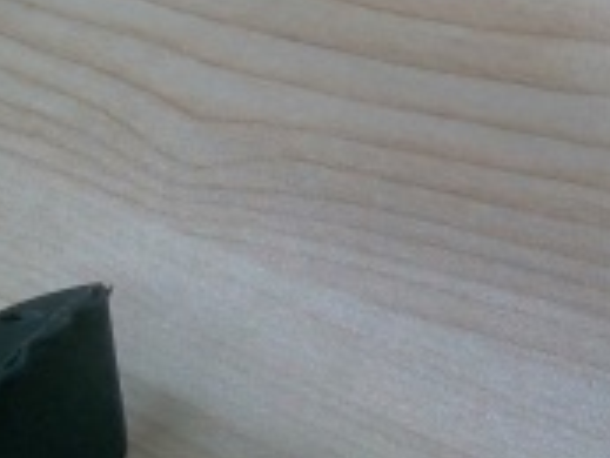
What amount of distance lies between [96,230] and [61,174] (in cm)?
1.2

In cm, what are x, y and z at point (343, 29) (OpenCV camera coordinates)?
(0.7, -3.3, 13.0)

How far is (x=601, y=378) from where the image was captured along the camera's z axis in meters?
0.10

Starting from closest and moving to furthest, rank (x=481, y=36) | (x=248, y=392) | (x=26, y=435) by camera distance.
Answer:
(x=26, y=435), (x=248, y=392), (x=481, y=36)

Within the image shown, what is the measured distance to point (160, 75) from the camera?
130 mm

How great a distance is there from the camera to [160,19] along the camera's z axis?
0.14m

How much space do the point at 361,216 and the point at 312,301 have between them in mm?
15

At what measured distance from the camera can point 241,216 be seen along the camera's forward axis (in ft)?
0.38

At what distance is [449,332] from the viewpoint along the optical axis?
0.10 meters

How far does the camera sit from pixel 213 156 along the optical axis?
0.12 metres

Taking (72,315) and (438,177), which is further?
(438,177)

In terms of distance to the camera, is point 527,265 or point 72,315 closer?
point 72,315

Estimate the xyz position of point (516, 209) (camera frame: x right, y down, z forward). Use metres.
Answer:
(0.031, -0.003, 0.109)

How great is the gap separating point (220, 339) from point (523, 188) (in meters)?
0.05

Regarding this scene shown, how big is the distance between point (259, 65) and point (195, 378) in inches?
2.10

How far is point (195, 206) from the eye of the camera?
0.12 metres

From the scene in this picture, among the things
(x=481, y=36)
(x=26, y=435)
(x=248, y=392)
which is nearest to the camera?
(x=26, y=435)

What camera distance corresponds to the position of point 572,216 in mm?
107

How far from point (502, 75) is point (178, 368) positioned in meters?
0.07

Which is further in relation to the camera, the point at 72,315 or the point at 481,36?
the point at 481,36

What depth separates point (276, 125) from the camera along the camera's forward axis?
0.400 ft

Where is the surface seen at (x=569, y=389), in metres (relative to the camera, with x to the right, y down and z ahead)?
(0.034, 0.021, 0.095)

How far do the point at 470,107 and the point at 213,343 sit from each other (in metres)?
0.05
